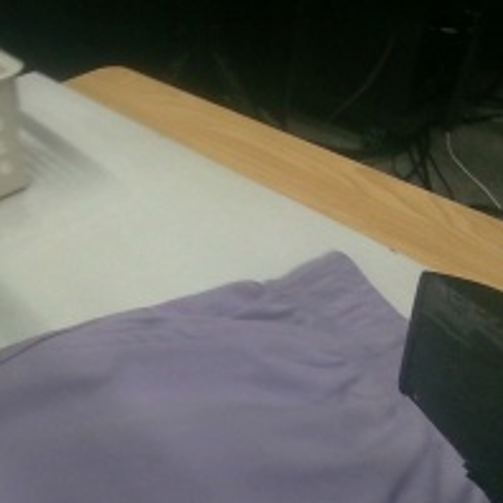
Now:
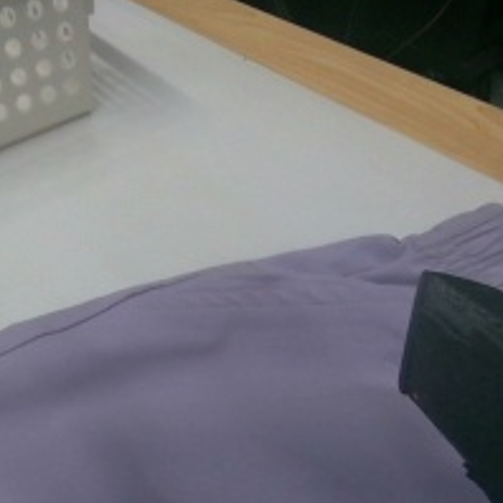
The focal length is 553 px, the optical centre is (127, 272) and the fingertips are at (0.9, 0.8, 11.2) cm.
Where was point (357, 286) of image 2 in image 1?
[222, 323]
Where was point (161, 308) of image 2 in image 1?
[65, 348]
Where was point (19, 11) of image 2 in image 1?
out of view
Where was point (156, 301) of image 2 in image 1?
[61, 343]
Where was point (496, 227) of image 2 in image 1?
[335, 270]
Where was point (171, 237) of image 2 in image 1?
[81, 291]
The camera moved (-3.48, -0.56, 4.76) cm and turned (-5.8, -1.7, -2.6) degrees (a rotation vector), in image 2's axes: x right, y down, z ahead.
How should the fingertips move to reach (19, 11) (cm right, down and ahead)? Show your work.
In image 1: out of view, so can't triangulate
Estimated depth ≈ 26.6 cm
Right of the camera = (x - centre x) * depth / focal length = (19 - 127) * 26.6 / 553 = -5.2 cm
Down from the camera = (y - centre y) * depth / focal length = (11 - 272) * 26.6 / 553 = -12.6 cm
Offset = (right, down, depth) - fingertips = (-5.2, -12.6, 26.6) - (0.9, 0.8, 11.2) = (-6.1, -13.4, 15.4) cm
Between the fingers? no
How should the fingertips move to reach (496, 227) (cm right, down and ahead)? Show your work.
In image 1: (335, 270)
Lens distortion: small
With the camera's turn undone = (335, 270) rotated by (5.8, 1.7, 2.6) degrees = (356, 223)
Disparity in x = 356 - 496 = -140 px
Pixels from centre = 356 - 127 = 229 px
Depth = (focal length * move right - pixels from centre * move ahead) / disparity = (553 * (-3.48) - 229 * 4.76) / (-140) = (-1924.44 - 1090.04) / (-140) = -3014.48 / (-140) = 21.5 cm
Right of the camera ≈ 14.5 cm
Down from the camera ≈ -1.8 cm
Offset = (right, down, depth) - fingertips = (14.5, -1.8, 21.5) - (0.9, 0.8, 11.2) = (13.6, -2.6, 10.3) cm
Between the fingers? no
